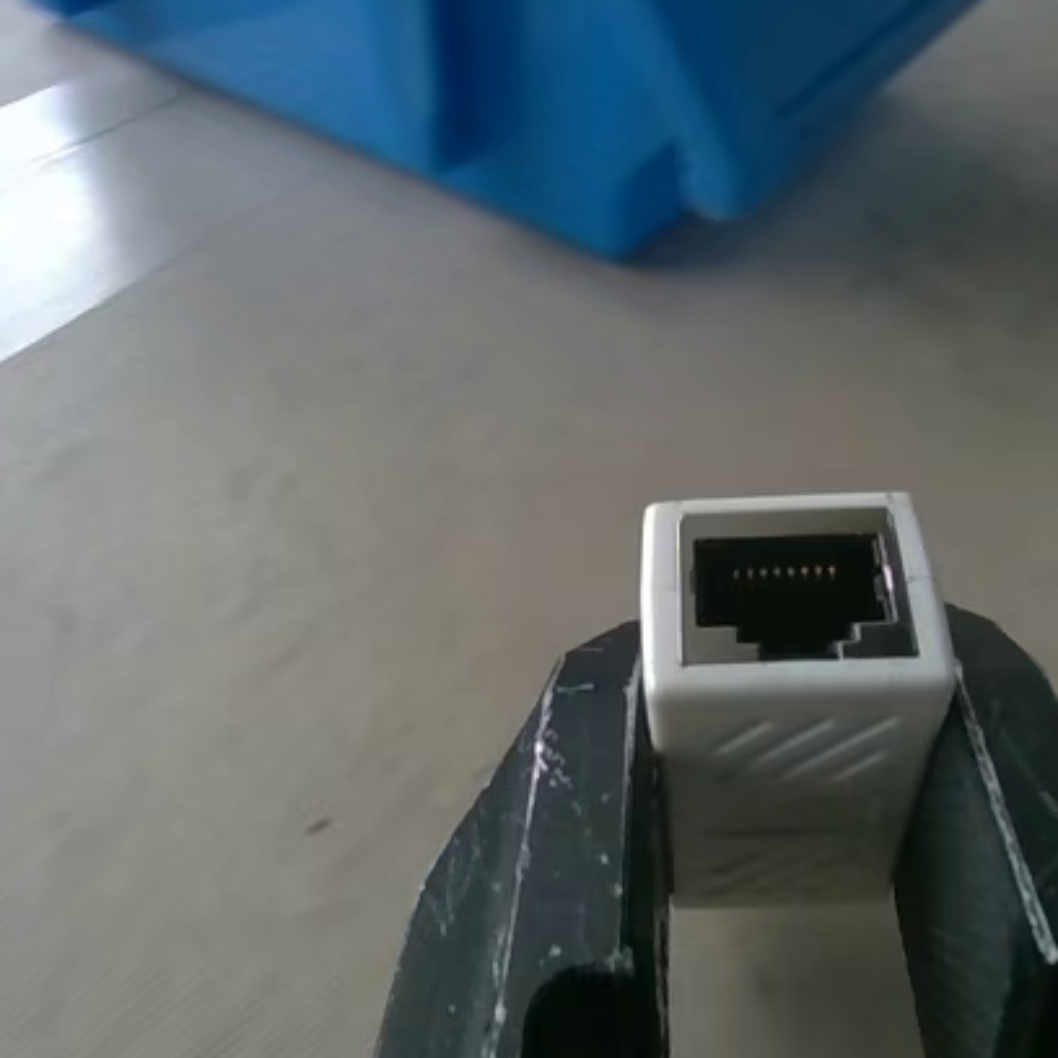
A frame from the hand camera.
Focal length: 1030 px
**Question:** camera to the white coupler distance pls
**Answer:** approximately 7.0 centimetres

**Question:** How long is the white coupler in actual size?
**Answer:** approximately 3.3 centimetres

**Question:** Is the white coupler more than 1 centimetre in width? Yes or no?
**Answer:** yes

